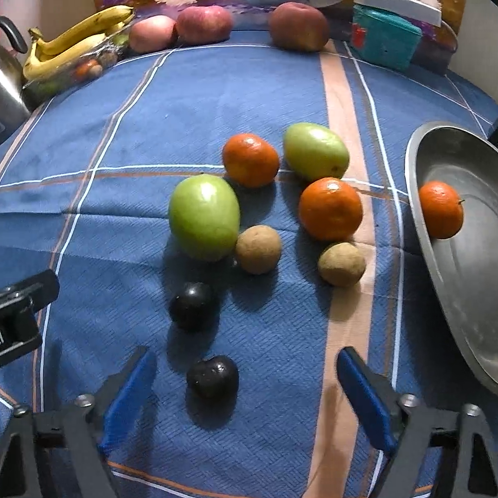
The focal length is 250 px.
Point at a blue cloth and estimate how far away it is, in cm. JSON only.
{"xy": [73, 194], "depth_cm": 16.7}
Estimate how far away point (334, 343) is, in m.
0.130
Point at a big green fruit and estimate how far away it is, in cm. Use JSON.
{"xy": [203, 207], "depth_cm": 11.7}
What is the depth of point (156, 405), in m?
0.125
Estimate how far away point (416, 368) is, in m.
0.121
